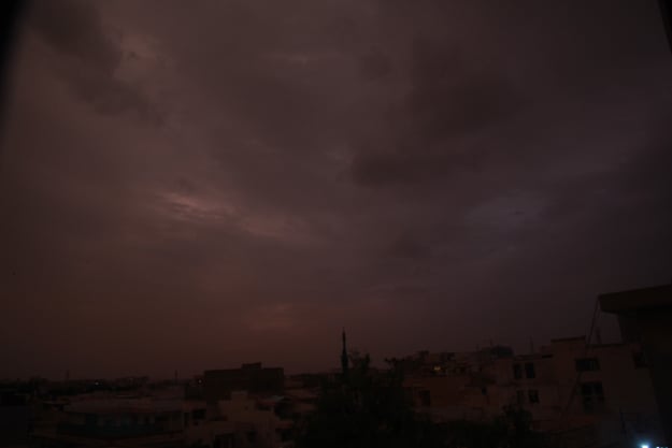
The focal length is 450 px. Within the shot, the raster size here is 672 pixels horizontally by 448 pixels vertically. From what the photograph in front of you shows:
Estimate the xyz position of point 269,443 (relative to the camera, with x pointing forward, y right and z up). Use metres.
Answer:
(28.86, -4.24, -13.95)

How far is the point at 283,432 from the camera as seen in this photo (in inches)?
1158

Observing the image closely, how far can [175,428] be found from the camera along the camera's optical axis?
27.0 metres

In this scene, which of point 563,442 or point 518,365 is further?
point 518,365

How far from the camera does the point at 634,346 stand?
2694cm

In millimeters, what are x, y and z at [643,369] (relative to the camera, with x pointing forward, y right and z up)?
(25922, 17571, -8294)

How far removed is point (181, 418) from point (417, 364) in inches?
1649

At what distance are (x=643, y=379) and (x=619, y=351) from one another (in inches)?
70.2

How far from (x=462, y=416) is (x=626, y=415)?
8.19 meters

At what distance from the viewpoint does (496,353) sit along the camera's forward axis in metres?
72.4

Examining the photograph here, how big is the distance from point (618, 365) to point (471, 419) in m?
10.1

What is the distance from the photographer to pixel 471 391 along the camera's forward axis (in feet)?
114

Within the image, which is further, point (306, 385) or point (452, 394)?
point (306, 385)

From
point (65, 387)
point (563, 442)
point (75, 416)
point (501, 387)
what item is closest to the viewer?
point (563, 442)

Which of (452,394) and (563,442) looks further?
(452,394)

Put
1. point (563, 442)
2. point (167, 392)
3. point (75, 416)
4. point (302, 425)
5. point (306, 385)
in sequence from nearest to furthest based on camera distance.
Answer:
point (302, 425), point (563, 442), point (75, 416), point (167, 392), point (306, 385)

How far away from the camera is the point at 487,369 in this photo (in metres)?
44.2

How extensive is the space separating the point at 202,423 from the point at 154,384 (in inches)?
2046

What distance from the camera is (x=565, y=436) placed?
18.4 metres

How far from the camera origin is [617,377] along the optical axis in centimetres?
2647

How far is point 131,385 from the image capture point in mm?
75188

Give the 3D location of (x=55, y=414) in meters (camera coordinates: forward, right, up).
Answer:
(28.98, -17.93, -12.16)

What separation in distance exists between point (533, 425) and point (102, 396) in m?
35.3
